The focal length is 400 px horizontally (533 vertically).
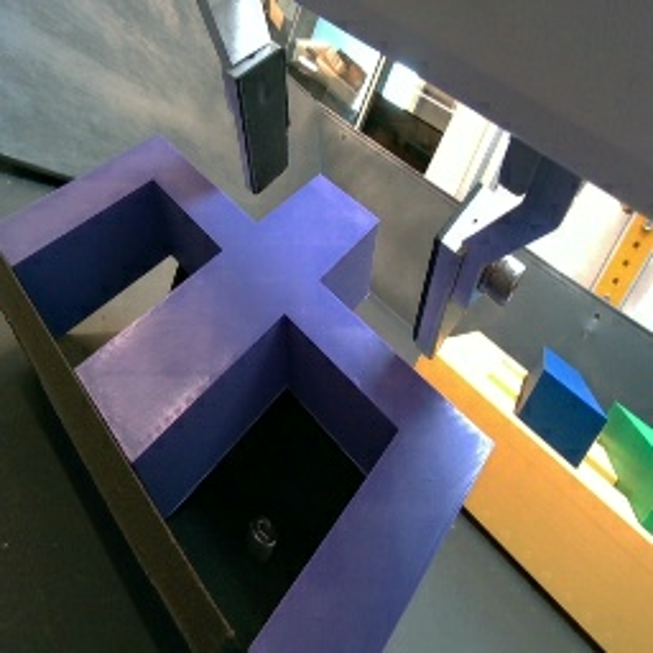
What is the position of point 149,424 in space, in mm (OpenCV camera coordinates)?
(-43, 19, 101)

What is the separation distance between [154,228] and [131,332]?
2.30 inches

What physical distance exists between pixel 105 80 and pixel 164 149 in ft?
0.664

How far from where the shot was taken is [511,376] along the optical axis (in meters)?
0.347

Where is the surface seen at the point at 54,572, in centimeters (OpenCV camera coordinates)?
(-6.8, 4.7, 10.1)

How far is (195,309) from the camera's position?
12.2cm

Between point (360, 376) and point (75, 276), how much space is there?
10.9 cm

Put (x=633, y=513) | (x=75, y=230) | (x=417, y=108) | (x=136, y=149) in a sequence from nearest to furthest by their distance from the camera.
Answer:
(x=75, y=230) → (x=136, y=149) → (x=633, y=513) → (x=417, y=108)

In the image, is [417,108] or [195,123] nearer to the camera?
[195,123]

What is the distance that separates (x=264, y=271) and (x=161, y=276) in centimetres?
15.4

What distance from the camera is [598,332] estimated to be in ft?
1.536

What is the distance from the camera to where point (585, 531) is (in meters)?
0.210

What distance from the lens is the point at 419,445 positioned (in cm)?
10.2

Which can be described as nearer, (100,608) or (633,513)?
(100,608)

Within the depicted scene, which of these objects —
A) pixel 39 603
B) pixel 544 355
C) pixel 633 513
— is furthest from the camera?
pixel 544 355

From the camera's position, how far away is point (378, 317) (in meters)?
0.501

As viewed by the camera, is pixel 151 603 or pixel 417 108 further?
pixel 417 108

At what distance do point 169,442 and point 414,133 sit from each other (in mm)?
2680

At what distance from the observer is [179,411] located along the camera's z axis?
104 mm

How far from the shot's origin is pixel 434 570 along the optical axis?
0.614 ft

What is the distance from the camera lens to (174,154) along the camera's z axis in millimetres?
161

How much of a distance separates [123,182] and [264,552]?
0.113m

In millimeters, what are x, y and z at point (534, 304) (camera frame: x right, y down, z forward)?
(271, -20, 499)
